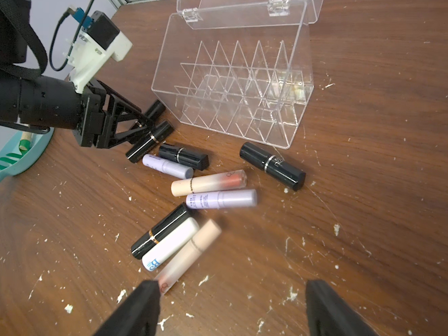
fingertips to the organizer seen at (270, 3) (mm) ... 241
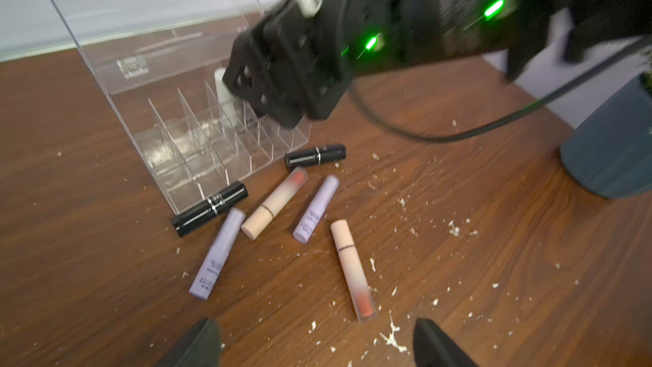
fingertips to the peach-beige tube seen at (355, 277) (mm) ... 170
